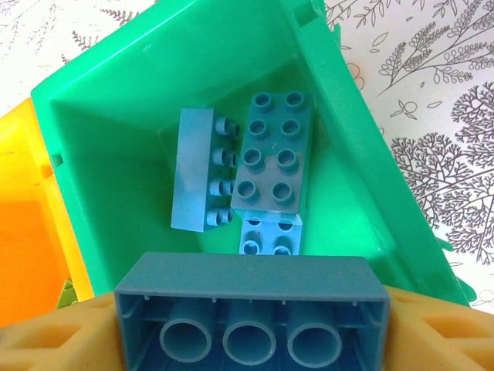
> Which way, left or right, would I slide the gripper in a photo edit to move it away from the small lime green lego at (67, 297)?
right
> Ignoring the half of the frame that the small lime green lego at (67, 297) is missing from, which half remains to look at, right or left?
left
